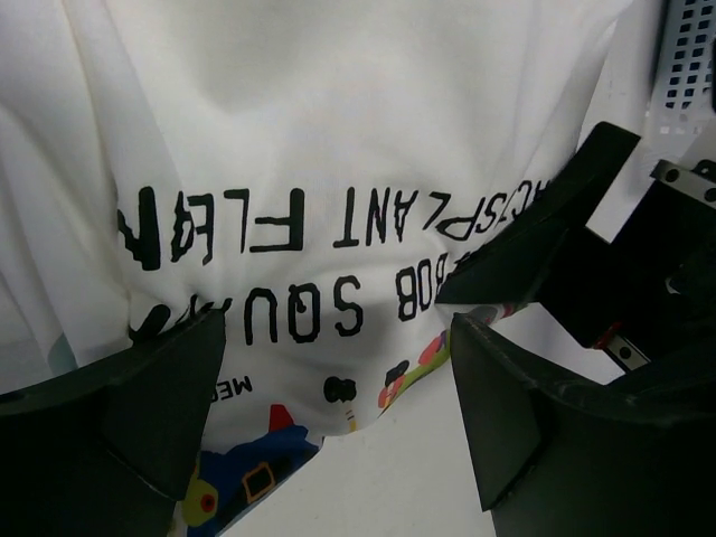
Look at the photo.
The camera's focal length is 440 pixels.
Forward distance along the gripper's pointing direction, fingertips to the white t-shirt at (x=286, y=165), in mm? 24 millimeters
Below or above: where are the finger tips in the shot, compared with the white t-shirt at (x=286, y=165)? below
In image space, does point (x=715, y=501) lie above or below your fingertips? below
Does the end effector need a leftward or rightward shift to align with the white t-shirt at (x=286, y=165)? left
